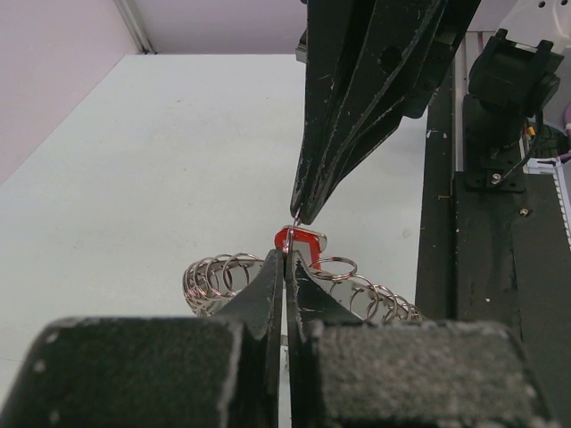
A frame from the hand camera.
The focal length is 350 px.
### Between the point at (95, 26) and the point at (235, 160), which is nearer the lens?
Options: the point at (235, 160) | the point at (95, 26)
the point at (235, 160)

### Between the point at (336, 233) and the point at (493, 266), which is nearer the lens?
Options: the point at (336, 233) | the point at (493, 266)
the point at (493, 266)

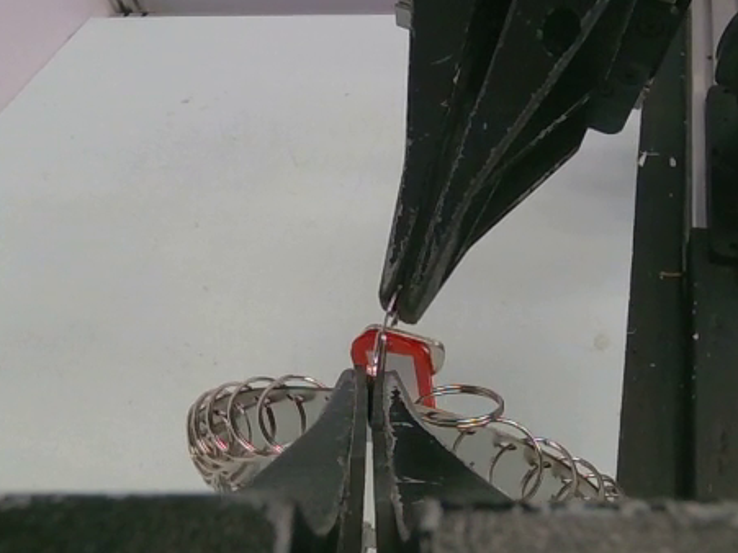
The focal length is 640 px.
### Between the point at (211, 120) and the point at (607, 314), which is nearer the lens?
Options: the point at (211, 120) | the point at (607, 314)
the point at (607, 314)

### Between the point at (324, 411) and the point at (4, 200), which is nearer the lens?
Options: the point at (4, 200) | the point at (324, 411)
the point at (324, 411)

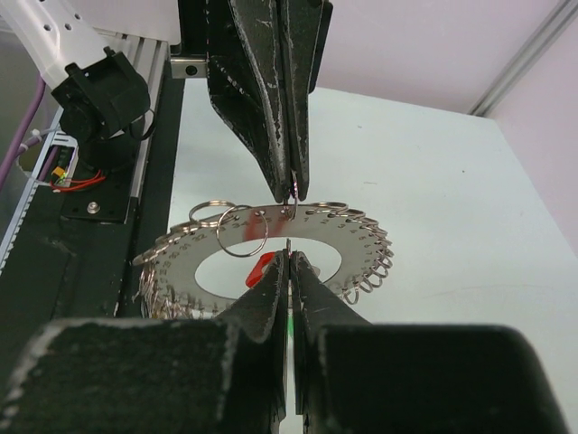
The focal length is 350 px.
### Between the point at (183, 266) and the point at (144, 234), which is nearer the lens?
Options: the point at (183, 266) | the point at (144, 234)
the point at (183, 266)

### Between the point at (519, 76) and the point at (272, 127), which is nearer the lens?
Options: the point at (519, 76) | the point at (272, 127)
the point at (272, 127)

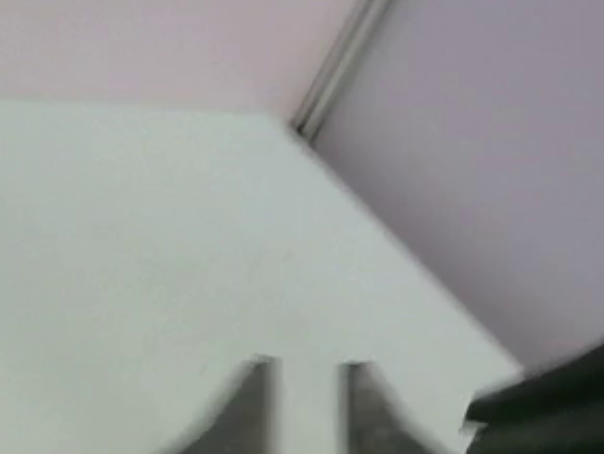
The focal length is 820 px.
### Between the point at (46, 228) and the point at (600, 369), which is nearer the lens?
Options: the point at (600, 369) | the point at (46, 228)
the point at (600, 369)

